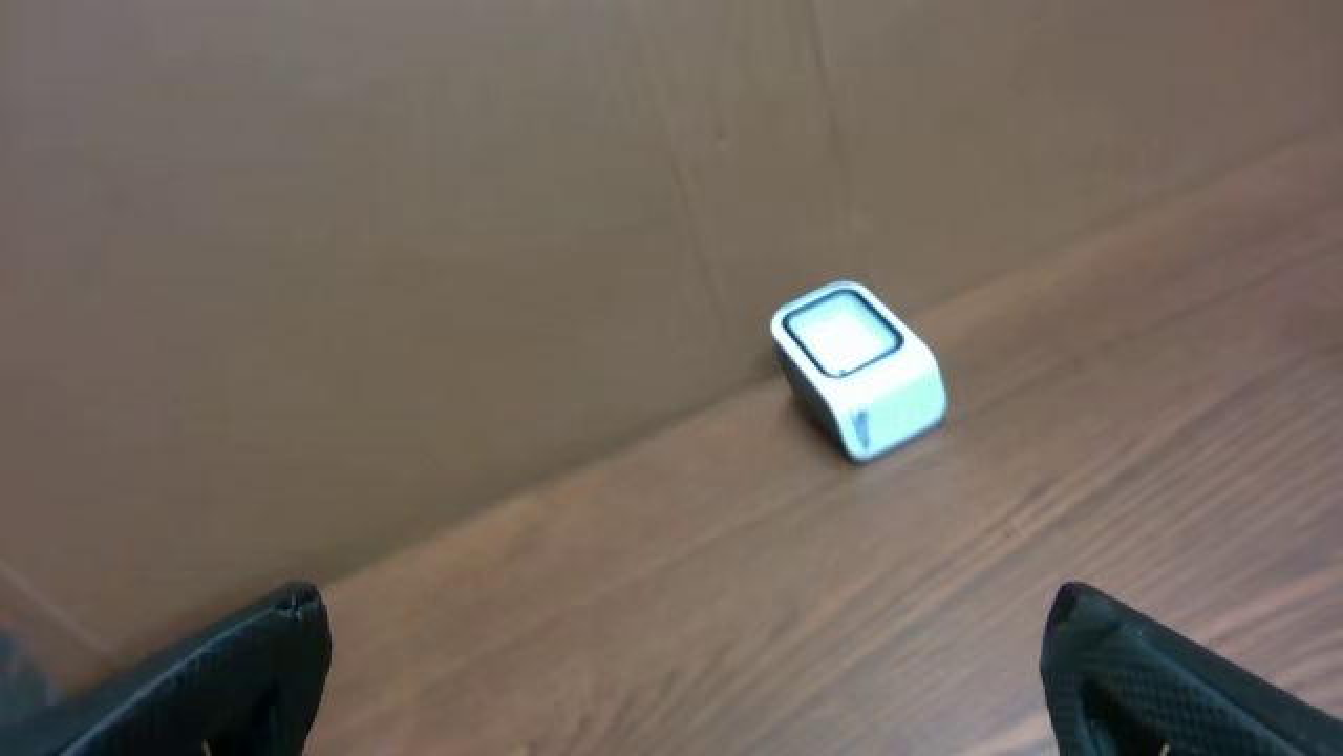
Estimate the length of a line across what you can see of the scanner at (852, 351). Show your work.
Actual span ≈ 14.3 cm
Edge pixels: (821, 288), (899, 444)
Span in the image = sqrt((899 - 821)^2 + (444 - 288)^2) = 174 px
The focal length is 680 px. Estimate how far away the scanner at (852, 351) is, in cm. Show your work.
Depth = focal length * actual span / span in the image = 680 * 14.3 / 174 = 55.9 cm
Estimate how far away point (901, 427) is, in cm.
51.7
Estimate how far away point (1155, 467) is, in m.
0.43
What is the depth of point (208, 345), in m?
0.53
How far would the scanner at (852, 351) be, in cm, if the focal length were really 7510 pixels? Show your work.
Depth = focal length * actual span / span in the image = 7510 * 14.3 / 174 = 617.2 cm
